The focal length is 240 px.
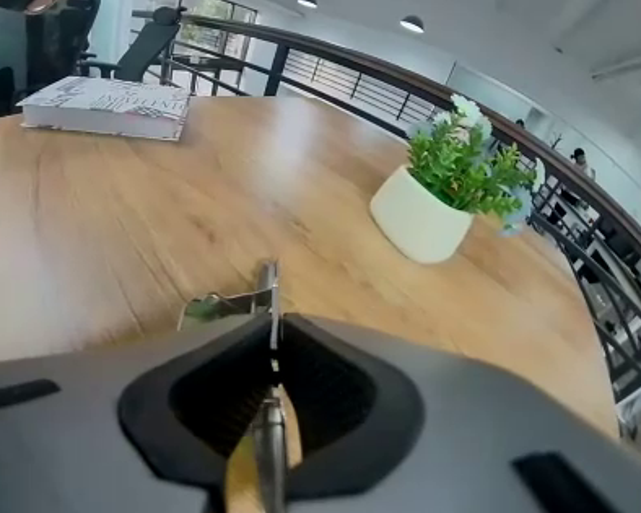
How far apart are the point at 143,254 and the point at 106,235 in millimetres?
40

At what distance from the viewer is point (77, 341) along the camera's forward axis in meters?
0.109

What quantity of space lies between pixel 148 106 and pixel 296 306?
0.335 metres

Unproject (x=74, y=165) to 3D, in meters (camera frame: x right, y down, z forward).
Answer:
(-0.272, -0.086, 0.174)

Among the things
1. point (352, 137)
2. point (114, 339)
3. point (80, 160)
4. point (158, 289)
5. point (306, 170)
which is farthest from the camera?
point (352, 137)

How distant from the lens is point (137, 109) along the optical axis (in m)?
0.230

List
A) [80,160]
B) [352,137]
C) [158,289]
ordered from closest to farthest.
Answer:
1. [158,289]
2. [80,160]
3. [352,137]

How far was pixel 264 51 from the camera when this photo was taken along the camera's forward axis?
4.252m

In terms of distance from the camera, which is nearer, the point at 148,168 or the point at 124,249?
the point at 124,249

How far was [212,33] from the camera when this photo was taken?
11.732 feet

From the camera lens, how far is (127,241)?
6.48 inches

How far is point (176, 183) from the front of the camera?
0.752 ft

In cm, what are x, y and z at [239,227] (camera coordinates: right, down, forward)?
(-7.8, -2.7, 22.8)

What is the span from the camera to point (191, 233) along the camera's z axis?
0.199 m

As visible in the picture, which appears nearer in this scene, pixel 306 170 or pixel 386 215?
pixel 386 215

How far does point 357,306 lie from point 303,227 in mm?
101

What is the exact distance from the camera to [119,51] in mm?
1381

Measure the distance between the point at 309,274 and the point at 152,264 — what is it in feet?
0.443

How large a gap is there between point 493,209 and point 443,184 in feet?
0.208

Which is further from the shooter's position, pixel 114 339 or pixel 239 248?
pixel 239 248

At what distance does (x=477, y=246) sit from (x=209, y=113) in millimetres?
546

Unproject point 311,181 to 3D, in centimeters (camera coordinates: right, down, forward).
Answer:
(-1.1, -10.7, 34.0)

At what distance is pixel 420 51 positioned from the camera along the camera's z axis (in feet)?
13.589
